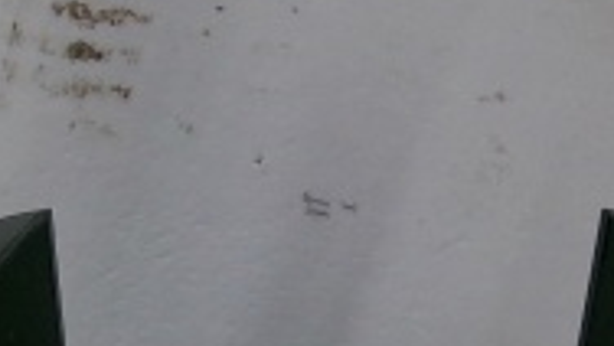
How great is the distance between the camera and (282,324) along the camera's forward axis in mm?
207

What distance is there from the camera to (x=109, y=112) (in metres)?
0.207

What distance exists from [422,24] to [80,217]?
11.4cm

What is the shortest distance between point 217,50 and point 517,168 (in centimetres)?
9.3

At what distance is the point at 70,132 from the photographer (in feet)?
0.678

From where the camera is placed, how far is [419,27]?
0.209 metres

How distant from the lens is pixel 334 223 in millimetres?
207

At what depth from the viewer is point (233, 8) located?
20.8 cm

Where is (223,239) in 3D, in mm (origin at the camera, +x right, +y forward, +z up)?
(-25, 207, -20)

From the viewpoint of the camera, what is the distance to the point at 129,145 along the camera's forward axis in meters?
0.207

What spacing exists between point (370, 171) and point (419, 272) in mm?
33

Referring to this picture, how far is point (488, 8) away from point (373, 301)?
9.0cm

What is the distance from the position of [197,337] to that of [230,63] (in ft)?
0.266

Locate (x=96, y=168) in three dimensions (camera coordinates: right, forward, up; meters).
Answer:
(-0.062, 0.207, 0.001)

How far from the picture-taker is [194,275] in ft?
0.677

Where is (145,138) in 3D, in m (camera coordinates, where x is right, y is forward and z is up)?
(-0.048, 0.207, 0.010)

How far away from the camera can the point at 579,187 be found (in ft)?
0.686
